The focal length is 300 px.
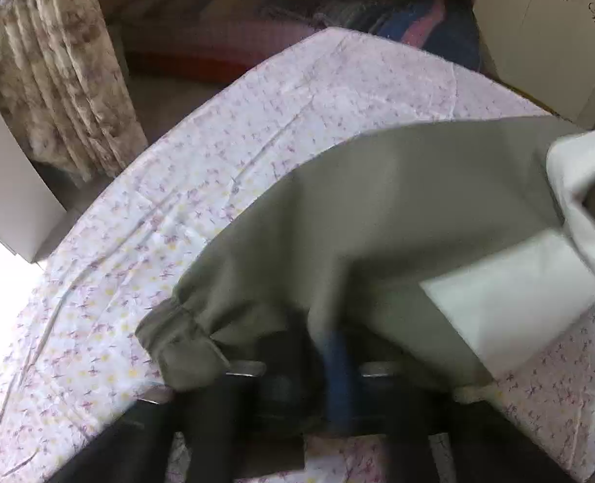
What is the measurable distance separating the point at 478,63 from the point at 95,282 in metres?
1.336

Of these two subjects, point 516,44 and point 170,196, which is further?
point 516,44

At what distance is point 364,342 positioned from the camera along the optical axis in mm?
92

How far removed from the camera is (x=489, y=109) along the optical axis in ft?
0.896

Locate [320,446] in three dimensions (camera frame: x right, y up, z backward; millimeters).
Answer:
(10, -97, -117)

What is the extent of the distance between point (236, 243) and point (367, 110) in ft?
0.636

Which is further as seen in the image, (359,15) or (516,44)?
(516,44)

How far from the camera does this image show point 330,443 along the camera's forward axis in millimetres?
118

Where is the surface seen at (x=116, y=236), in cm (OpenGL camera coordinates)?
(-12.0, 0.3, -17.4)

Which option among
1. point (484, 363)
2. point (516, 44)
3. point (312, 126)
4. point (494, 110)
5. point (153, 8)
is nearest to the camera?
point (484, 363)

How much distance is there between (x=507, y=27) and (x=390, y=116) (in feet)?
8.049

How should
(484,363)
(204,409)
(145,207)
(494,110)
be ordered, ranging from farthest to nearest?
(494,110) → (145,207) → (484,363) → (204,409)

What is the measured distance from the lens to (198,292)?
0.121 m

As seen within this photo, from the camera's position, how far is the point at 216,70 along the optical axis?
140.1 cm

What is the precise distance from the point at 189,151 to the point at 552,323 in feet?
0.866

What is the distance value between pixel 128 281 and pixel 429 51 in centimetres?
121.1

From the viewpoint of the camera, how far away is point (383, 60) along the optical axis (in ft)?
1.024

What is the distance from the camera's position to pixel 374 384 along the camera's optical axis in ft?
0.236

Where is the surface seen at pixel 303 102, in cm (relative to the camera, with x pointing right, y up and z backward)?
(0.5, 12.6, -25.2)

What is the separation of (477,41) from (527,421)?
1.573 meters

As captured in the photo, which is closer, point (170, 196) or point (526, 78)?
point (170, 196)

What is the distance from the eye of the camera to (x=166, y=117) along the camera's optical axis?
4.459ft

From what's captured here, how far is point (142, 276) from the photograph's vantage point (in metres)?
0.160
